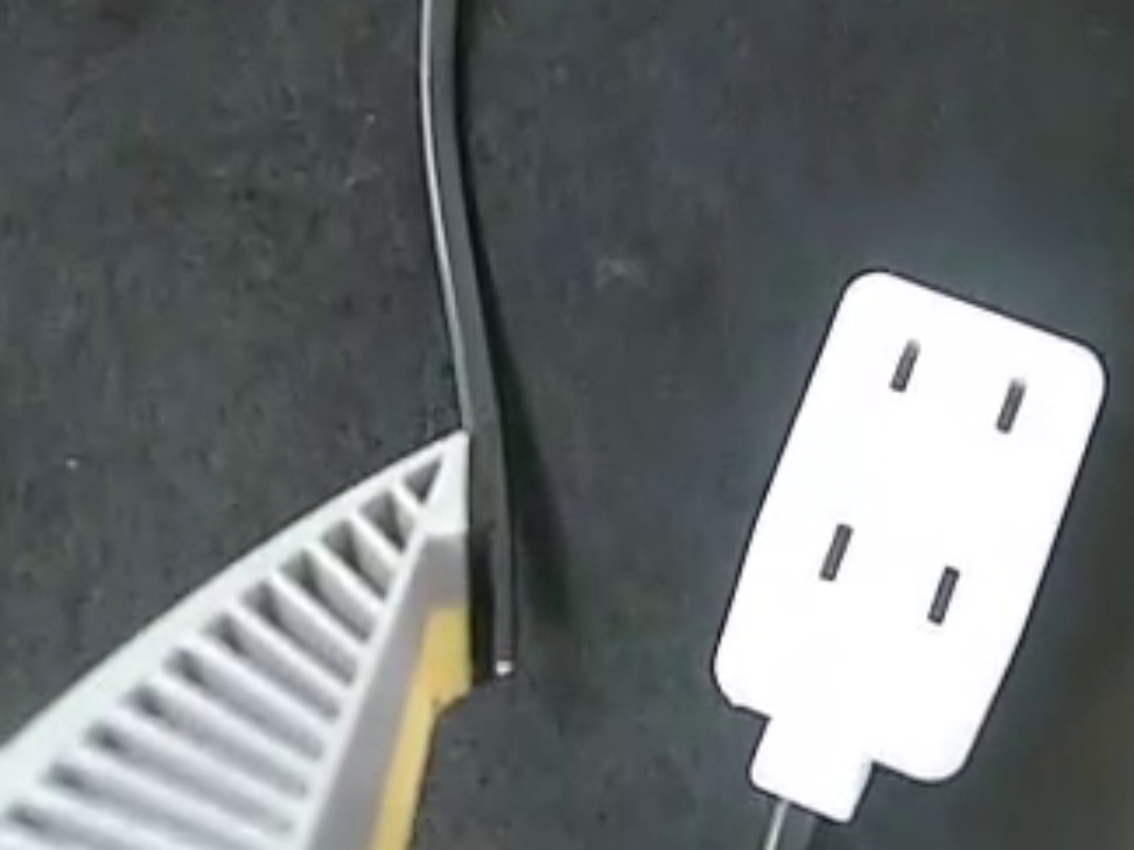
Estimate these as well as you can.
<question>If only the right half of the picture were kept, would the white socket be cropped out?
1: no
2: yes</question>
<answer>1: no</answer>
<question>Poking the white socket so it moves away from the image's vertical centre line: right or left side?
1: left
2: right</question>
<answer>1: left</answer>
